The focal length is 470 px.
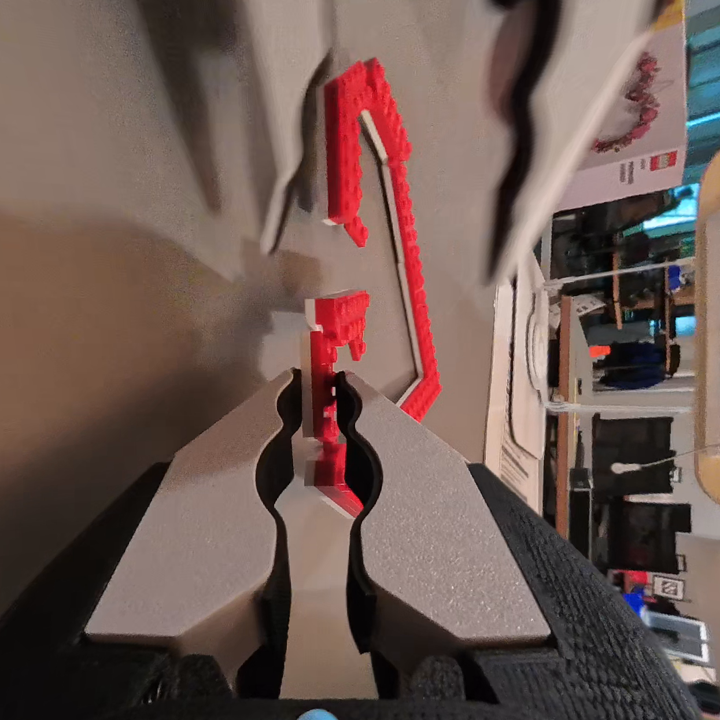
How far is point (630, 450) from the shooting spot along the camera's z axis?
8.385 feet

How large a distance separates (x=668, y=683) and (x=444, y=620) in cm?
2.8

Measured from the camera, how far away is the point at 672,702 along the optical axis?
55 mm

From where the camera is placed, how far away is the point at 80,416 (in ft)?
0.345

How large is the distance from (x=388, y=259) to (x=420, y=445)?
169 mm

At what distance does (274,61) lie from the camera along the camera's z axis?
0.114 meters

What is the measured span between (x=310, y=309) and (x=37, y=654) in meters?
0.109

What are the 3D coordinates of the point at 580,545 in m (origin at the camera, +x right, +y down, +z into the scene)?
(0.705, 0.614, 1.509)

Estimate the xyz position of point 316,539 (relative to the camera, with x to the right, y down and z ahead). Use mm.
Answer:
(-18, 74, 180)

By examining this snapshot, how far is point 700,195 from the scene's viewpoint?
1.480 ft

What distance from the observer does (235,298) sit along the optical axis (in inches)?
6.08

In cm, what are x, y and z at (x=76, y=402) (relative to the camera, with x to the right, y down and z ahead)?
(-6.8, 1.1, 10.5)

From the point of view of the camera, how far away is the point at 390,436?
10.3 centimetres

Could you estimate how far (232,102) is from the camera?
0.162 meters

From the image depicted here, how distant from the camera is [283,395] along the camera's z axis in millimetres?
118
